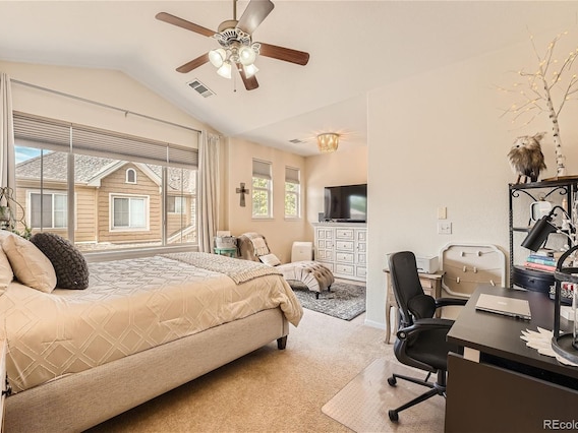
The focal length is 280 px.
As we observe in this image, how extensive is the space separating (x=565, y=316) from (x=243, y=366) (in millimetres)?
2086

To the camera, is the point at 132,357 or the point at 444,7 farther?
the point at 444,7

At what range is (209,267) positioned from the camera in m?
2.49

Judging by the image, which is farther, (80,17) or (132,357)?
(80,17)

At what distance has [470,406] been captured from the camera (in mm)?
1069

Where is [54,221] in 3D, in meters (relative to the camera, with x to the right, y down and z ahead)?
(-2.91, 0.06, 3.40)

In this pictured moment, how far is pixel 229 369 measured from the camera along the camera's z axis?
2.27 m

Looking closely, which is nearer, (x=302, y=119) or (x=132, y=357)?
(x=132, y=357)

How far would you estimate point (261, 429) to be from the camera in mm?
1627

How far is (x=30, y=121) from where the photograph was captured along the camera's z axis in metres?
3.16

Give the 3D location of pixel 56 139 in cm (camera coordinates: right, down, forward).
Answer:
(-284, -94, 335)

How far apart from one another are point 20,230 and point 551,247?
5243 mm

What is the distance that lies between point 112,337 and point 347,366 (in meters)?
1.77

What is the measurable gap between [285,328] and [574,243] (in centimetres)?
214

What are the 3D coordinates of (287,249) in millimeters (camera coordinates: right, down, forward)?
(-40, 738, 6231)

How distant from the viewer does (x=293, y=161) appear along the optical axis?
6460mm

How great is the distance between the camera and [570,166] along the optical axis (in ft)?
7.23

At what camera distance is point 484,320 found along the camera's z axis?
51.8 inches

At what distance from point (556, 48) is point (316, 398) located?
10.6 ft

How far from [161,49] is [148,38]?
18 cm

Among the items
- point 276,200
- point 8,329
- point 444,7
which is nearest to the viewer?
point 8,329

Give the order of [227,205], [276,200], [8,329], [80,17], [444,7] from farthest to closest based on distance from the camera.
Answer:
[276,200], [227,205], [80,17], [444,7], [8,329]

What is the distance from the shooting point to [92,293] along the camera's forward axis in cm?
171
